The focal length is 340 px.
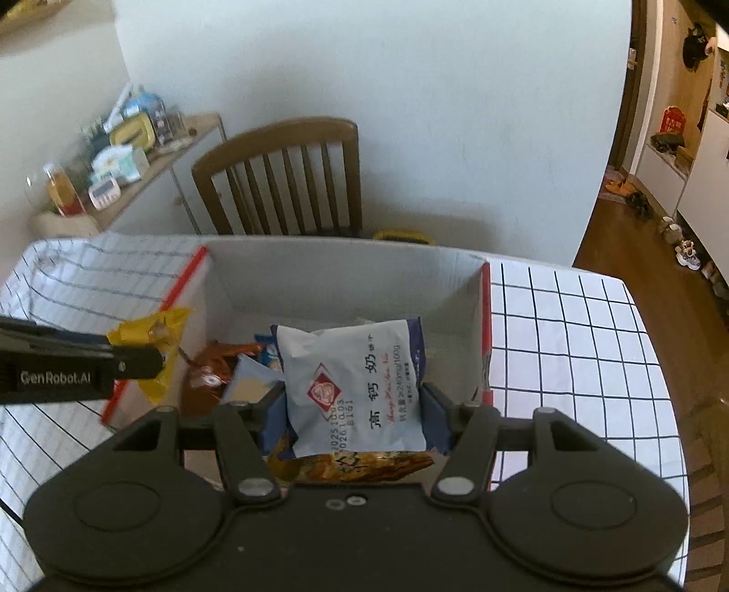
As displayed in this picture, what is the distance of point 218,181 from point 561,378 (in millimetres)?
908

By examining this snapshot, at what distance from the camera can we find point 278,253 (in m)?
0.318

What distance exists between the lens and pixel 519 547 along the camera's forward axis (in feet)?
0.126

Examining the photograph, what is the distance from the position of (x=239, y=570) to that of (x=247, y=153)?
92.8cm

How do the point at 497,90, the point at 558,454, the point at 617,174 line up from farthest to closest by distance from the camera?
the point at 617,174 > the point at 497,90 > the point at 558,454

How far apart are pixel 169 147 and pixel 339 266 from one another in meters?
0.851

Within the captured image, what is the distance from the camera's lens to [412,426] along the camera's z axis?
0.434ft

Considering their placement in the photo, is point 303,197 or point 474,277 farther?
point 303,197

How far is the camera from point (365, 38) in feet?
2.312

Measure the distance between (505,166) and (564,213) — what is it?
0.965 feet

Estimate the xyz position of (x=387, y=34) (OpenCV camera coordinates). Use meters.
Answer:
(0.080, -0.744, 0.686)

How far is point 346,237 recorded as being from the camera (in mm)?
1030

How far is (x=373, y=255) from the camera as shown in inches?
11.71

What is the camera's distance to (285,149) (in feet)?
2.769

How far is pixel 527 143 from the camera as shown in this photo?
848mm

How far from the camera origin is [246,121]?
0.958 metres

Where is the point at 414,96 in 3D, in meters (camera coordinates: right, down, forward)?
(0.162, -0.614, 0.824)

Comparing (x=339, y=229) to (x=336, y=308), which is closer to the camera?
(x=336, y=308)

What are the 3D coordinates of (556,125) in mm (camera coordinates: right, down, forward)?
(592, -554, 776)

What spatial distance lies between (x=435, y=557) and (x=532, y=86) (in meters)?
1.059

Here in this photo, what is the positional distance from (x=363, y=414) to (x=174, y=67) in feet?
4.092

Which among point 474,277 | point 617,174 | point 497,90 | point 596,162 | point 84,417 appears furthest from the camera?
point 617,174

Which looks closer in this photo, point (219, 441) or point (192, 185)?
point (219, 441)
